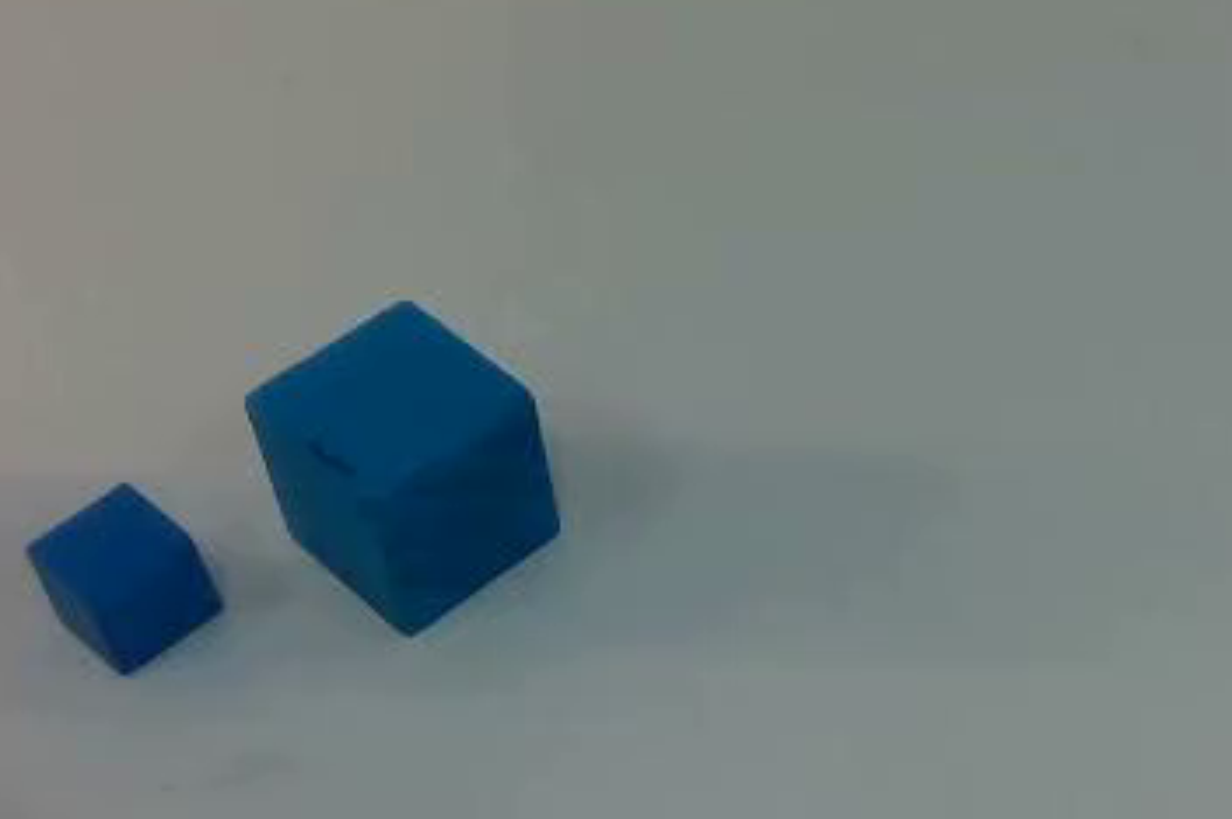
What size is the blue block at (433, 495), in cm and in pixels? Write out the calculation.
Real span: about 6.7 cm
Endpoints: (328, 347), (492, 578)
Apparent span = sqrt((492 - 328)^2 + (578 - 347)^2) = 283 px
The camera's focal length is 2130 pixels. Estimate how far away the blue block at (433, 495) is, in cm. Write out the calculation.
Distance from the camera = focal length * real span / apparent span = 2130 * 6.7 / 283 = 50.4 cm
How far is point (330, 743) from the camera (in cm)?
49.3
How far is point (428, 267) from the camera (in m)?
0.60
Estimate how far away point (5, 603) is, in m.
0.53
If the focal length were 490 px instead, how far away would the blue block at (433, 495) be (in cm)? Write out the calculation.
Distance from the camera = focal length * real span / apparent span = 490 * 6.7 / 283 = 11.6 cm
